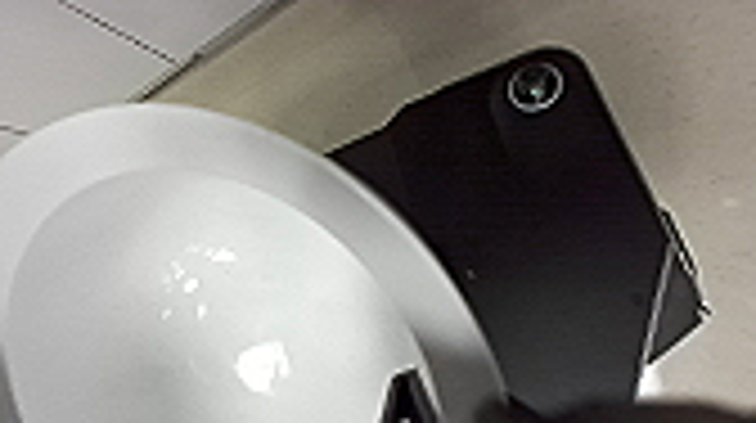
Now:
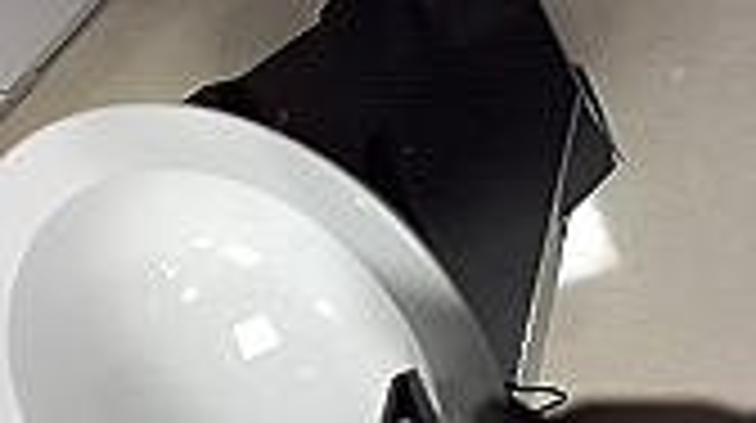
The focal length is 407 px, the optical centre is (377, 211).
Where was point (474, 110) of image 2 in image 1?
[549, 244]
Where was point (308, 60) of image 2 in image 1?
[369, 165]
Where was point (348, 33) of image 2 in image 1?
[417, 147]
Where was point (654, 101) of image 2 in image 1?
[724, 241]
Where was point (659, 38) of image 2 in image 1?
[727, 178]
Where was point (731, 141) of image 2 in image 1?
out of view
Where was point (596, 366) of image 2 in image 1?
out of view
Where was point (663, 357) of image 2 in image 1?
out of view
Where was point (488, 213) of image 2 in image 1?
[561, 362]
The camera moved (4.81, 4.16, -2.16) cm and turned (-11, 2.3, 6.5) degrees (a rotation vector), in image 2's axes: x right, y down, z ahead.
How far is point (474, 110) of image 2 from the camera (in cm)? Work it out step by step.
In image 1: (549, 244)
Lens distortion: small
Corrected for the turn = (549, 244) rotated by (11, -2.3, -6.5) degrees = (529, 147)
Parallax in x = 529 - 474 = 55 px
Pixels from centre = 529 - 377 = 152 px
Depth = (focal length × move right - pixels from centre × move ahead) / parallax = (407 × 4.81 - 152 × (-2.16)) / 55 = (1957.67 - (-328.32)) / 55 = 2285.99 / 55 = 41.6 cm
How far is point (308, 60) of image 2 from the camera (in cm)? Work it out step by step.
In image 1: (369, 165)
Lens distortion: small
Corrected for the turn = (369, 165) rotated by (11, -2.3, -6.5) degrees = (342, 85)
Parallax in x = 342 - 308 = 34 px
Pixels from centre = 342 - 377 = -35 px
Depth = (focal length × move right - pixels from centre × move ahead) / parallax = (407 × 4.81 - (-35) × (-2.16)) / 34 = (1957.67 - 75.6) / 34 = 1882.07 / 34 = 55.4 cm
